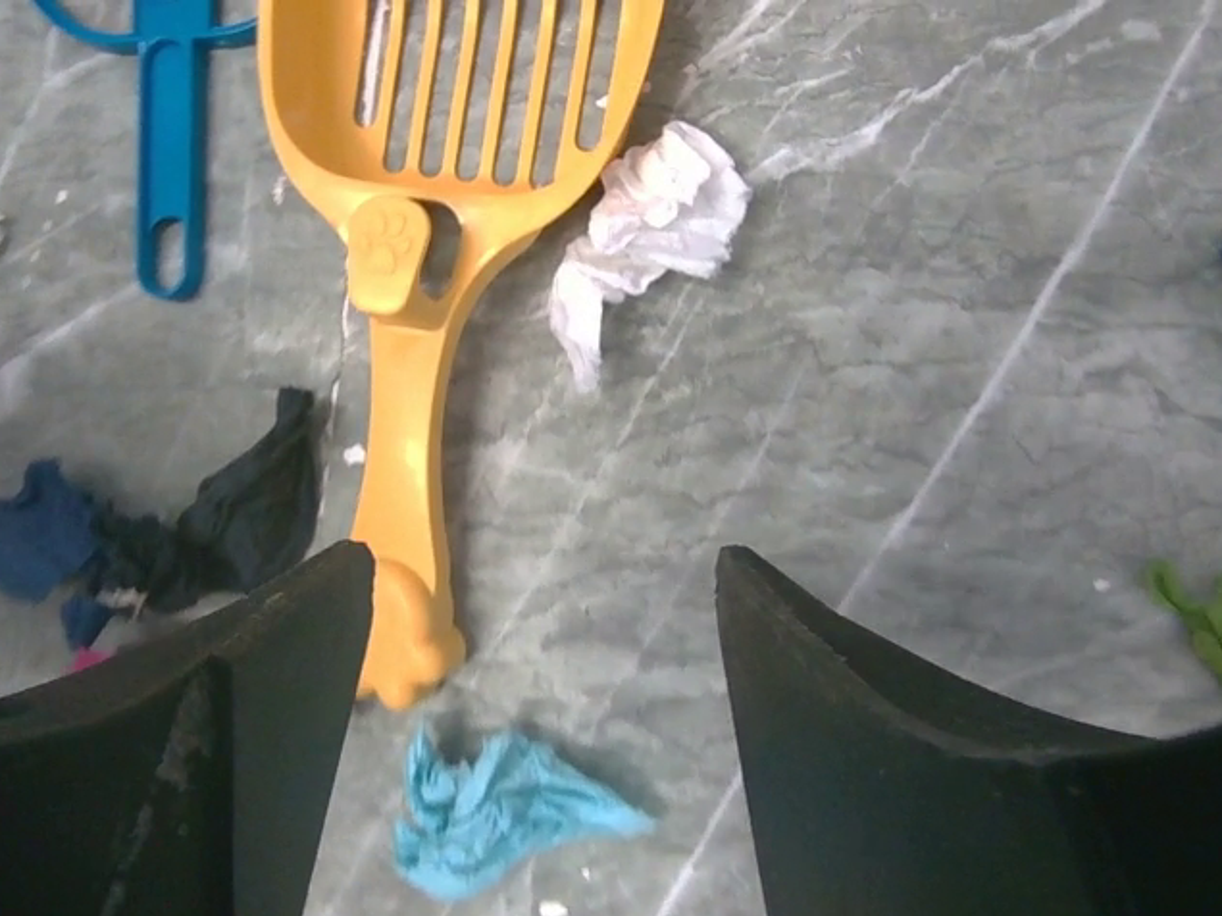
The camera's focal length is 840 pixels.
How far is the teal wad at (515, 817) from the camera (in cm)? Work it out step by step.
Actual size ~ 6.8 cm
Opposite edges: (404, 810), (654, 827)
Size in pixels = sqrt((654 - 404)**2 + (827 - 810)**2) = 251 px
Distance = focal length * actual size / size in pixels = 840 * 6.8 / 251 = 22.8 cm
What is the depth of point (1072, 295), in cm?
20.7
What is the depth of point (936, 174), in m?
0.212
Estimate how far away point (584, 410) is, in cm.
23.1
